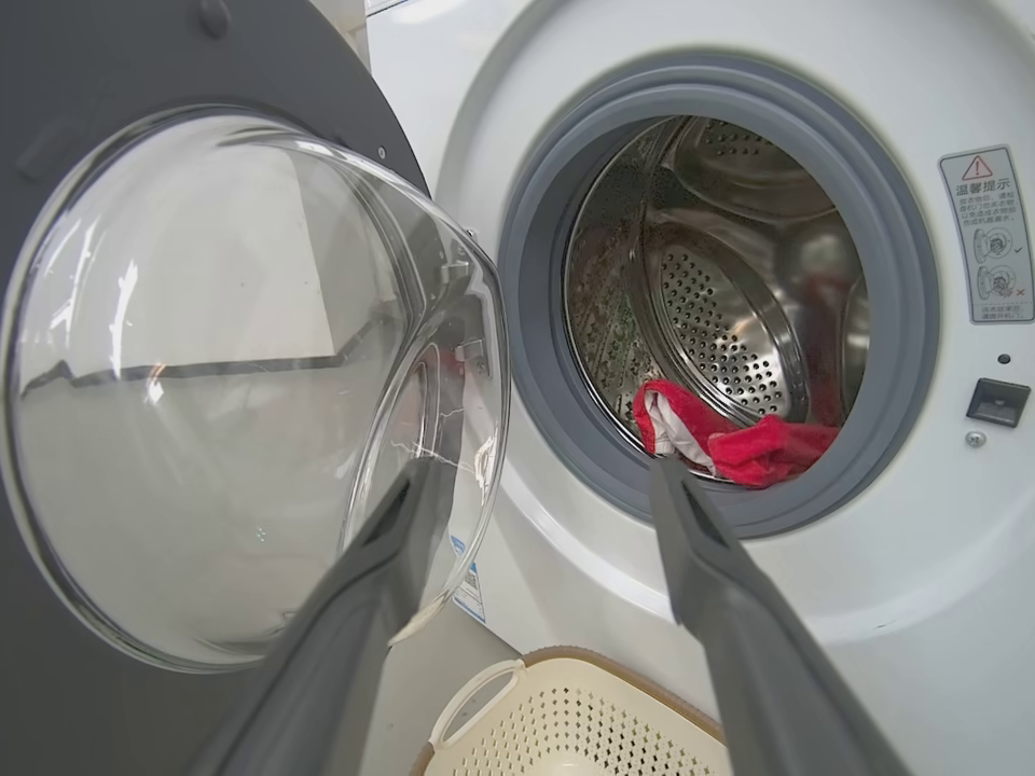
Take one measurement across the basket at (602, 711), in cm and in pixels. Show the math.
Actual size ≈ 23.2 cm
Opposite edges: (443, 711), (699, 711)
Size in the image = 699 - 443 = 256 px
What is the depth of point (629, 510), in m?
0.475
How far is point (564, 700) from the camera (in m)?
0.564
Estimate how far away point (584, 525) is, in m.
0.527
